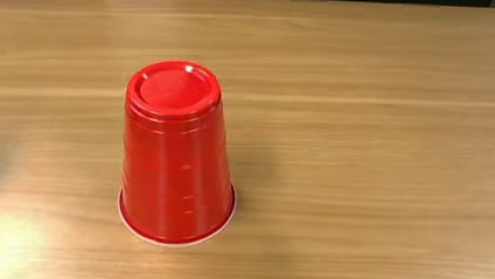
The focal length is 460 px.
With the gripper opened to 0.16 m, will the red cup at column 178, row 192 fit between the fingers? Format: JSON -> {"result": true}
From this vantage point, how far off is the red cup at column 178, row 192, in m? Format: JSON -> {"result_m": 0.315}
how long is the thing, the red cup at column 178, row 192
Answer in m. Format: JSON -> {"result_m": 0.136}
